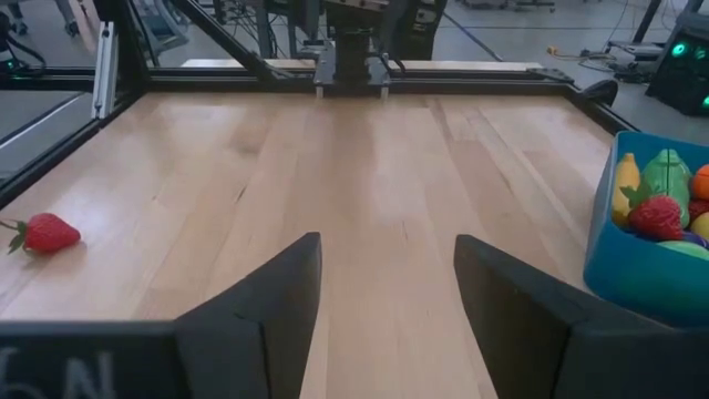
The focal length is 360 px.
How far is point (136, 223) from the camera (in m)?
0.342
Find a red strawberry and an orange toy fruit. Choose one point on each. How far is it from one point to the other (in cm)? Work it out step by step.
Red strawberry: at (48, 234), depth ≈ 29.8 cm
Orange toy fruit: at (700, 182), depth ≈ 31.6 cm
Gap in the image plane ≈ 56.8 cm
Depth gap = 31.6 - 29.8 = 1.8 cm
Distance = sqrt(gap in the image plane^2 + depth gap^2) = sqrt(56.8^2 + 1.8^2) = 56.8 cm
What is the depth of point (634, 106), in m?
2.764
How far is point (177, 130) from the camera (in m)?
0.503
